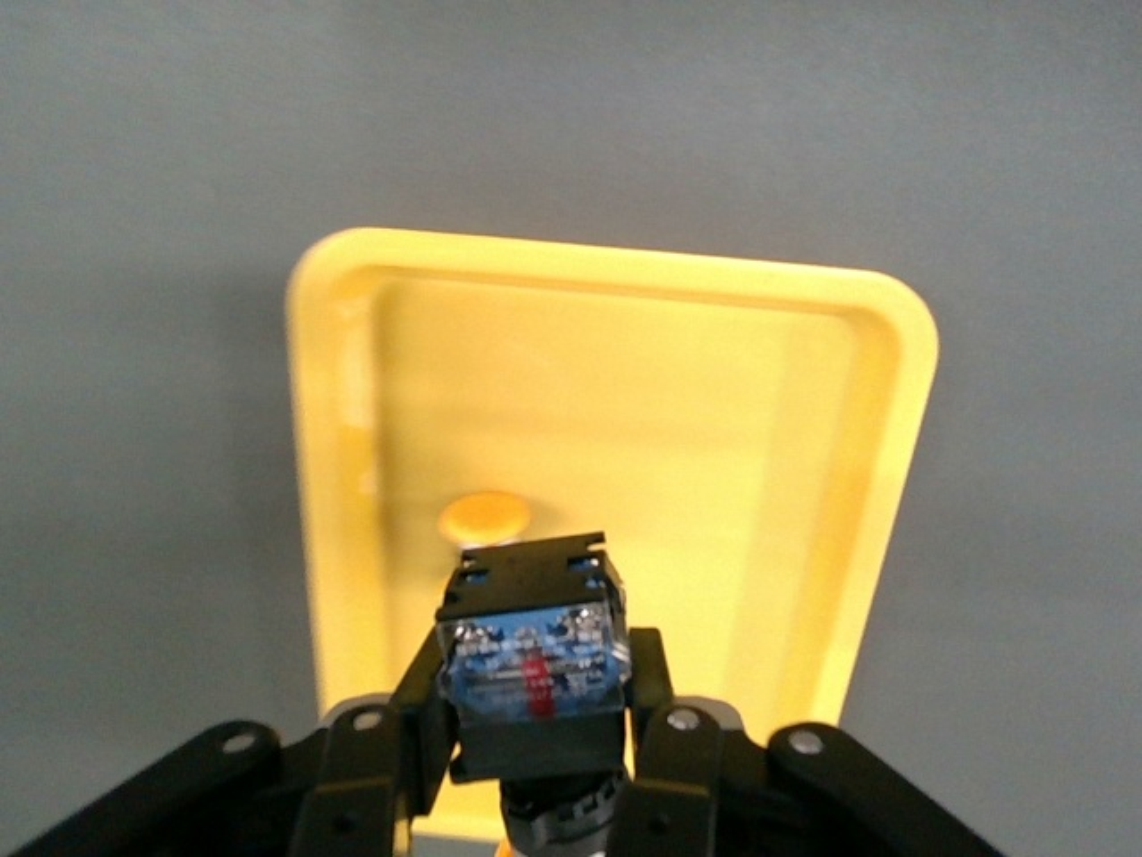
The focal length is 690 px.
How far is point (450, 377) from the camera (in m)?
0.322
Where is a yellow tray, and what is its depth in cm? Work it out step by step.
Location: (716, 411)
Endpoints: (300, 464), (896, 508)
Apparent size = √((896 - 300)² + (508 - 464)²) = 598 px
Actual size ≈ 26.6 cm
Distance = focal length · actual size / apparent size = 690 · 26.6 / 598 = 30.7 cm
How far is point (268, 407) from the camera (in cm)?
33.8
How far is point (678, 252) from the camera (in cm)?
29.9
